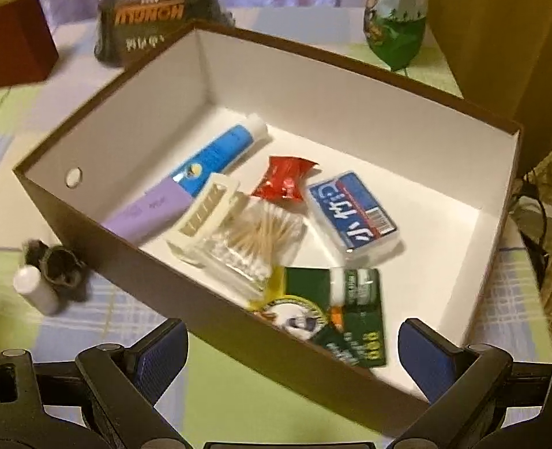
Camera-to-blue tube at x=216, y=156 range, in centimeters? Return JSON. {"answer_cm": 43}
Check whether the distance from the camera to the red sachet at x=284, y=177 exceeds 20 cm. Return JSON. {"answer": true}
what is distance of the white hair clip at x=206, y=208 to the camera
(Unit: centimeters) Return JSON. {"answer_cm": 39}
Distance of the lilac tube at x=147, y=215 from the lens, in centimeters? Return JSON. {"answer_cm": 39}
How far does the surface at x=346, y=323 lie from the point of view of this shot, in centimeters? Return JSON. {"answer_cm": 34}
Give me the depth of the dark green card pack at x=349, y=312. (Unit: centimeters) Return JSON. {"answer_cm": 34}
Next: the surface at x=286, y=371 or the surface at x=484, y=312, which is closer to the camera? Return JSON. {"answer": "surface at x=286, y=371"}
Which is further into the scene, the surface at x=505, y=344 or the surface at x=438, y=173? Return JSON. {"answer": "surface at x=438, y=173"}
